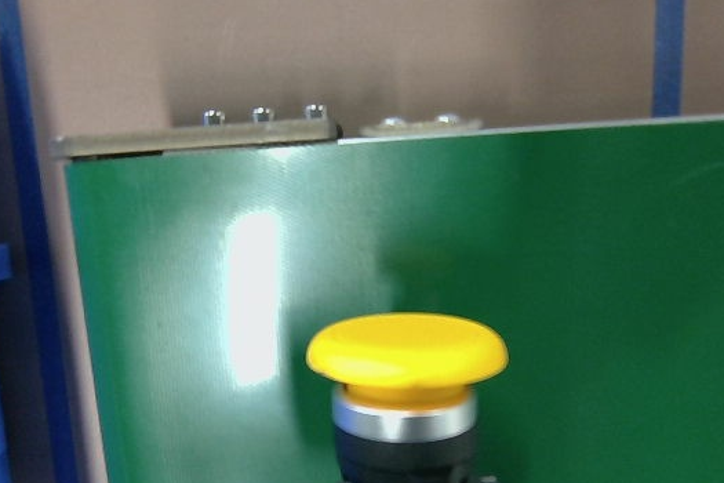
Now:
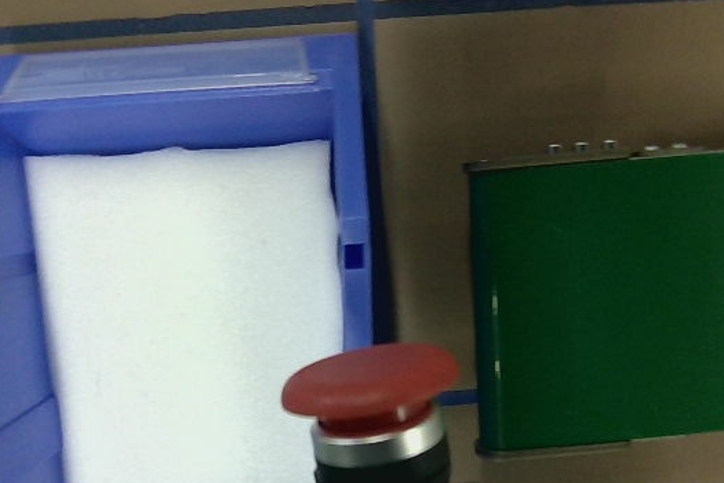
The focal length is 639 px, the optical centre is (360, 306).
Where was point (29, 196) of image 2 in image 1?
out of view
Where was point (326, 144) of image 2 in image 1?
out of view
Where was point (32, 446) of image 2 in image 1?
out of view
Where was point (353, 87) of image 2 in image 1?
out of view
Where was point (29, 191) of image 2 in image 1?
out of view
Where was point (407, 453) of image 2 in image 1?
moved
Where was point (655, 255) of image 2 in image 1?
hidden
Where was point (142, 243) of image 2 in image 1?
out of view
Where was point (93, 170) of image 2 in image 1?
out of view
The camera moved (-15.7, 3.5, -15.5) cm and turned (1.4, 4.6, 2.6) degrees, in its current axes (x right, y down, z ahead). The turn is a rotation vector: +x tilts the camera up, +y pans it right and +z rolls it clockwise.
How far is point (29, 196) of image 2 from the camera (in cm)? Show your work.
Match in image 1: out of view, so can't triangulate
Depth by eye ~ 36.2 cm
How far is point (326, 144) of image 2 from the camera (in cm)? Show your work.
Match in image 1: out of view, so can't triangulate
Depth by eye ~ 36.0 cm
